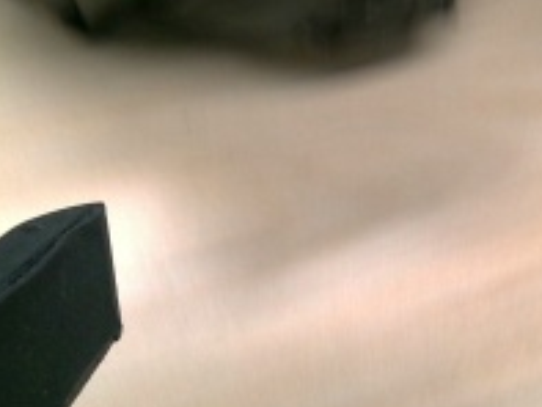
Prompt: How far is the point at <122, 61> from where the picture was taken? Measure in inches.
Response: 7.5 in.

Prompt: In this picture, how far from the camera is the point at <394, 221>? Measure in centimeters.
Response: 16.0 cm.

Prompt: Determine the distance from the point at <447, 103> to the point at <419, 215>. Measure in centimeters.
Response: 4.1 cm.

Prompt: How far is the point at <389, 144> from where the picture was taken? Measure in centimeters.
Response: 17.2 cm.

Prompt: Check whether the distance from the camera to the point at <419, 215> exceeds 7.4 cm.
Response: Yes.

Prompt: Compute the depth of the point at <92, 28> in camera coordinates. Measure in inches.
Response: 7.5 in.

